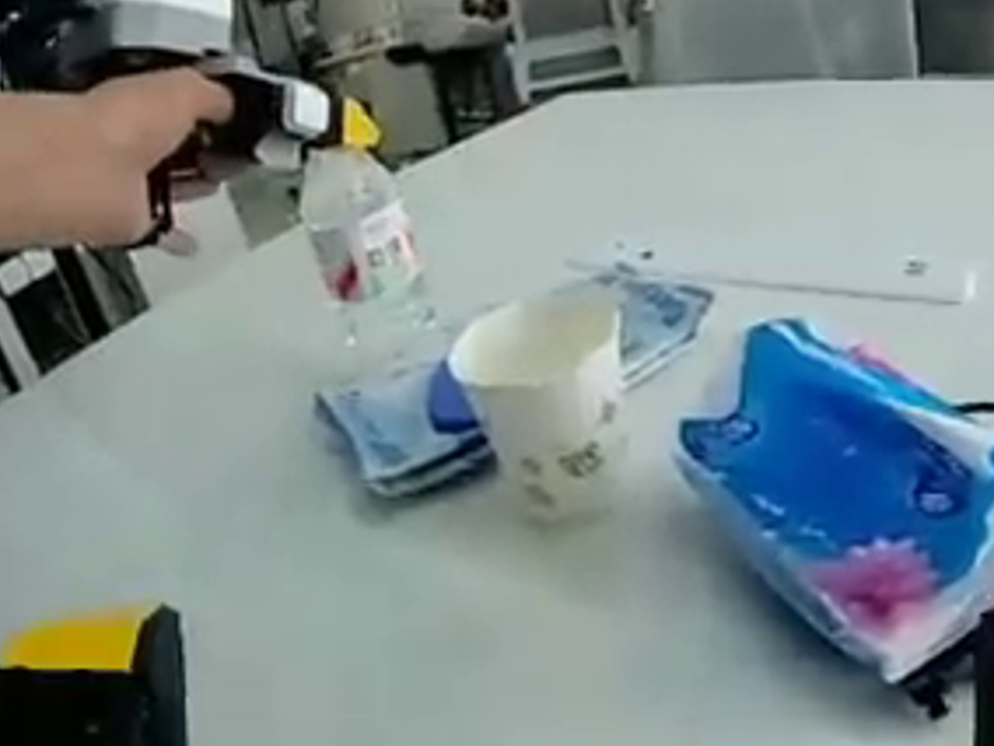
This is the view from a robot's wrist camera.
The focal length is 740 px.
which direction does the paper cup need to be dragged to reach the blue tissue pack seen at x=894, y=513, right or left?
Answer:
Right.
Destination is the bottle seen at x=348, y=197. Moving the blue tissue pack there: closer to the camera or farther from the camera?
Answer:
Farther.
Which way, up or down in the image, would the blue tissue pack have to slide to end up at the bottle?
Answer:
Up.
